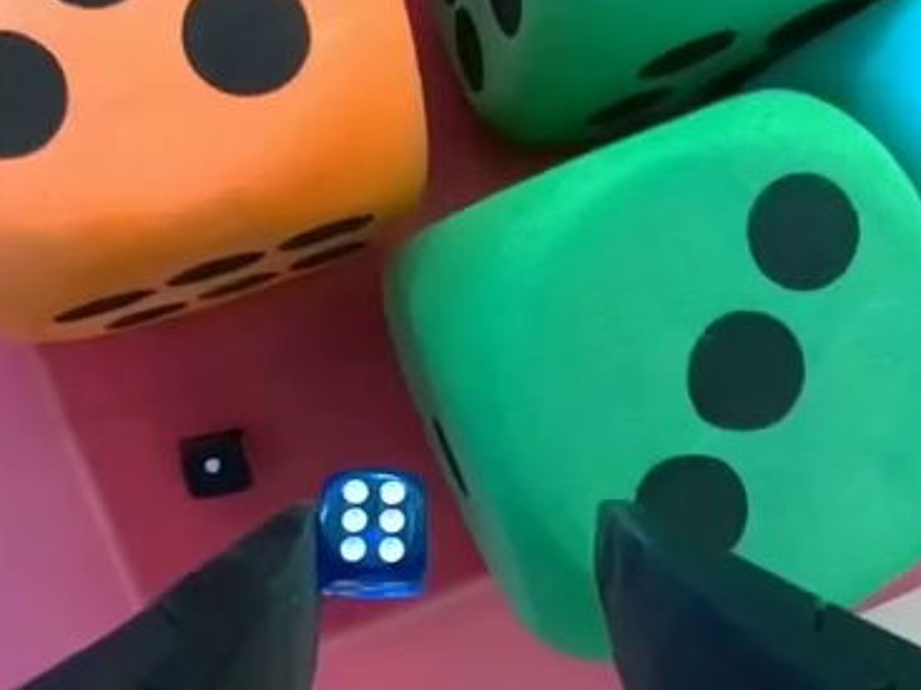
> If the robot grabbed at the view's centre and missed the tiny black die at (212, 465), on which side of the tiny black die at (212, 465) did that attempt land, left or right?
right
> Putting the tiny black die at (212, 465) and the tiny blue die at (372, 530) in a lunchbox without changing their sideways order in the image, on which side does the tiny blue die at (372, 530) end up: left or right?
right
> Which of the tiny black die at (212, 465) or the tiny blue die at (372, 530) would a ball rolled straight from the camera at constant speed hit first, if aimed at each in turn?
the tiny blue die
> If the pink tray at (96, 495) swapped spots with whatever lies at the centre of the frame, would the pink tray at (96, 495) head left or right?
right
